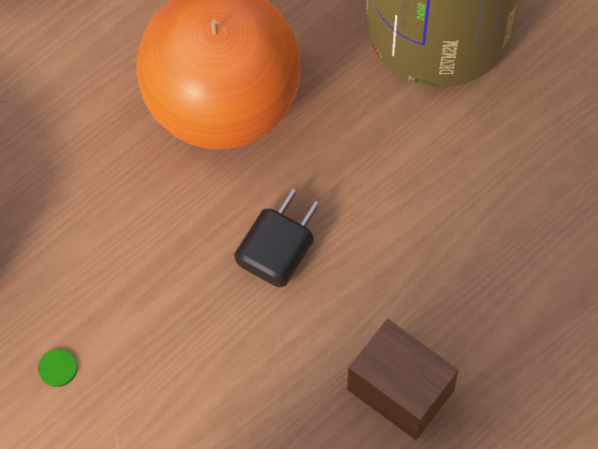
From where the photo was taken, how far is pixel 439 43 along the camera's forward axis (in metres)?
0.912

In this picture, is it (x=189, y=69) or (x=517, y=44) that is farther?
(x=517, y=44)

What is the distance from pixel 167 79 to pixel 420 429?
0.657 ft

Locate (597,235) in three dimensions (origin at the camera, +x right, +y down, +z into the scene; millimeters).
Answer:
(145, 5, 933)

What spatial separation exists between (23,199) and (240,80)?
0.431 feet

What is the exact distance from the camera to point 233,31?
35.19 inches

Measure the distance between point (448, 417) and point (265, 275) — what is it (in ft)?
0.360

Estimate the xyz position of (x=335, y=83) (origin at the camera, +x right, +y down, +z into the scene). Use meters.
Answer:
(0.019, -0.071, 0.964)

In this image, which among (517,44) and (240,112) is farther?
(517,44)

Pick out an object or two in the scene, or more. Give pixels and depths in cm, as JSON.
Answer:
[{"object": "charger", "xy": [276, 244], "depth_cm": 91.5}]

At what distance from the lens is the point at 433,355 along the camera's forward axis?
2.867 feet

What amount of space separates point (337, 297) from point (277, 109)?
0.095 m

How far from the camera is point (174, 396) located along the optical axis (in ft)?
2.970

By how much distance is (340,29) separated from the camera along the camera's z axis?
0.975m

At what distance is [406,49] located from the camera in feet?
3.047

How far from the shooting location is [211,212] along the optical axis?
93.9cm

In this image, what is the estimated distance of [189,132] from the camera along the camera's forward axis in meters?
0.909
